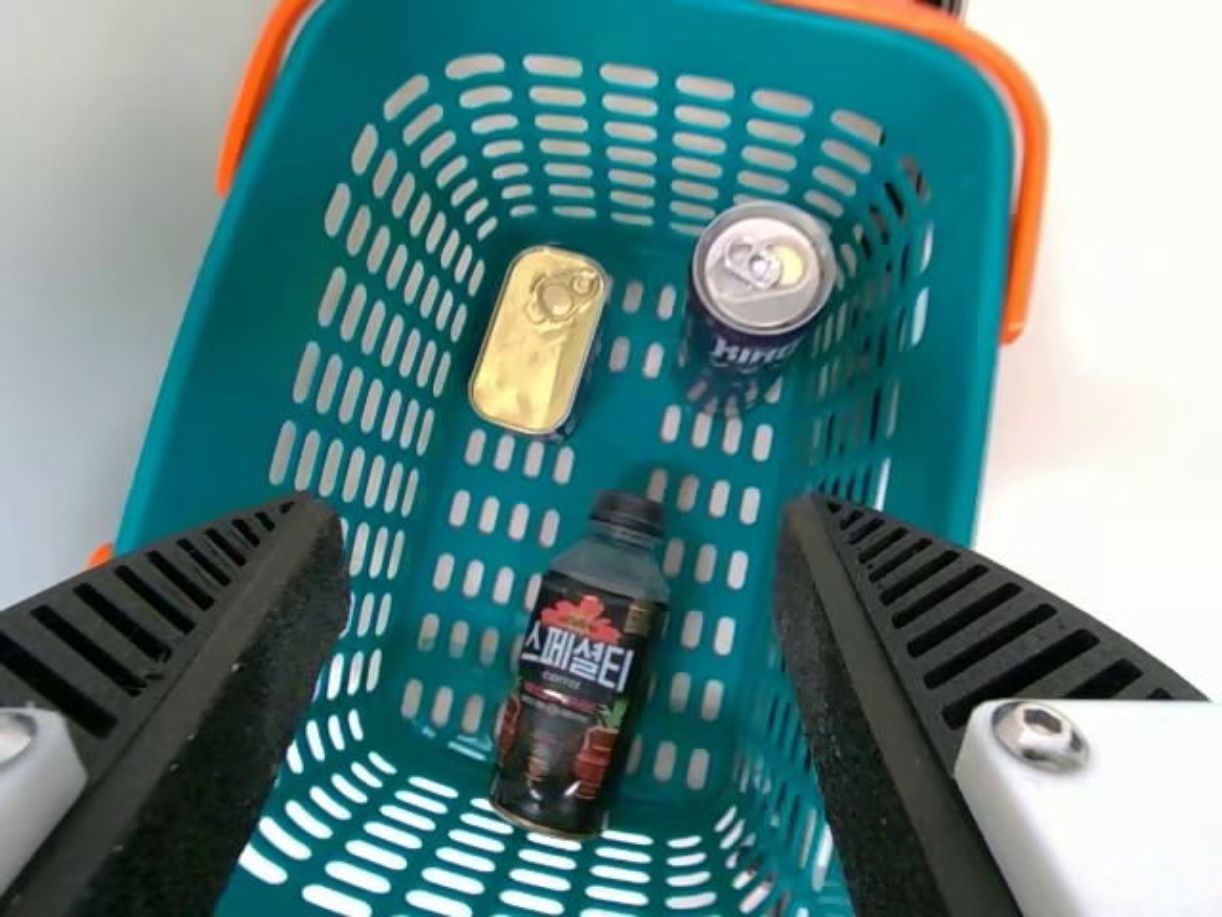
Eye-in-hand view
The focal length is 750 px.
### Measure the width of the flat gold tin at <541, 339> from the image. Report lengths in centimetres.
5.6 cm

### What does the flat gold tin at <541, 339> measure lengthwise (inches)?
4.0 in

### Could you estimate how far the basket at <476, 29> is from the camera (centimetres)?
30.8 cm

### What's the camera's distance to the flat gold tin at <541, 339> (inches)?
15.5 in

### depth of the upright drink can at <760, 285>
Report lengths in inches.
11.3 in

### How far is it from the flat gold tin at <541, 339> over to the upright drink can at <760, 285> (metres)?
0.143 m

